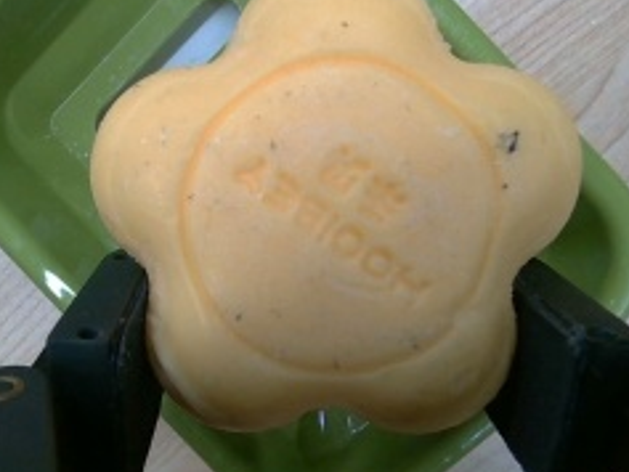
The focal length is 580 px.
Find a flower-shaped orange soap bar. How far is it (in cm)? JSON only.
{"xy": [338, 173], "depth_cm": 6.1}
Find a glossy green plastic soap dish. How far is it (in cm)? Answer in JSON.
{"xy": [65, 27], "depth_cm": 12.0}
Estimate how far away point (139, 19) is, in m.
0.126
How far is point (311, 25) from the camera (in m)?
0.062
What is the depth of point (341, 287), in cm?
6.5
